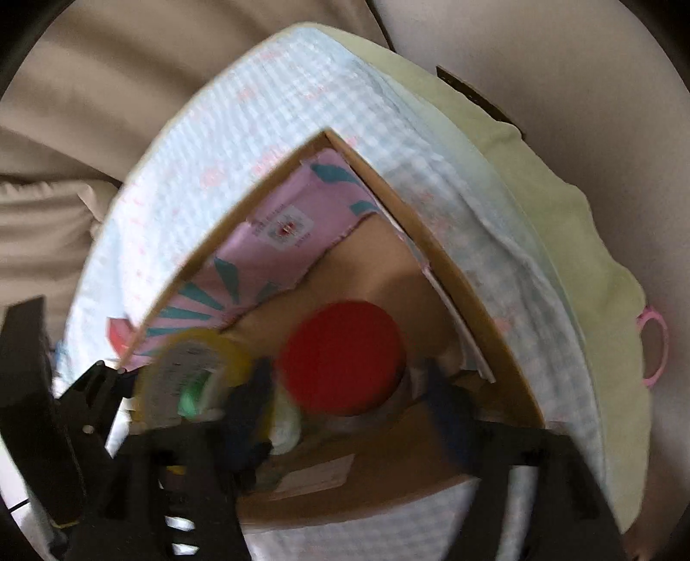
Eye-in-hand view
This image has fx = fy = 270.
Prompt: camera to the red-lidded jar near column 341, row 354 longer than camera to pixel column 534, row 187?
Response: no

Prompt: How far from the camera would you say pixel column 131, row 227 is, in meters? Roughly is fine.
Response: Around 0.39 m.

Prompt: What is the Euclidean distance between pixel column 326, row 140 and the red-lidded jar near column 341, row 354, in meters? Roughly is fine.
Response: About 0.10 m.

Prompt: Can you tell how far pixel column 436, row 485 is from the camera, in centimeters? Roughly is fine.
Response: Roughly 8 cm.

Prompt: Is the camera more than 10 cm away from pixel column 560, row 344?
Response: yes

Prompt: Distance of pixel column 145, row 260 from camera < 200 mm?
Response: no

